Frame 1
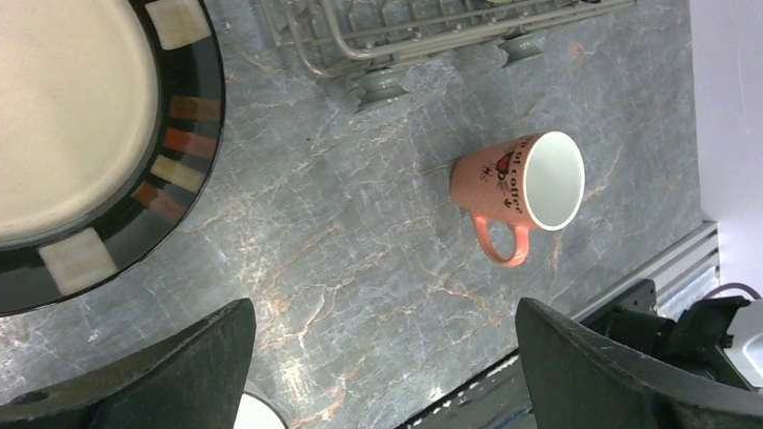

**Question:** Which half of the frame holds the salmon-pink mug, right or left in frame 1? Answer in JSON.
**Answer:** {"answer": "right"}

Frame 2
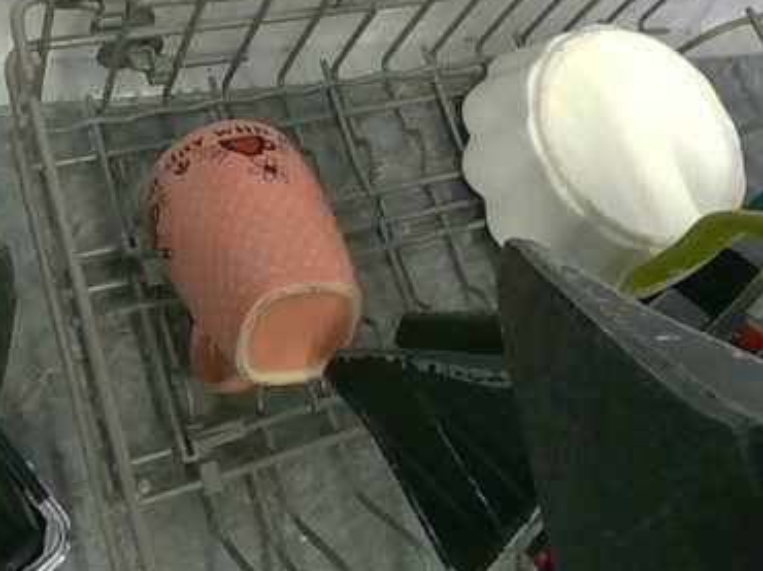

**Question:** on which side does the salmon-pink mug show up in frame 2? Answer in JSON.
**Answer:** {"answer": "left"}

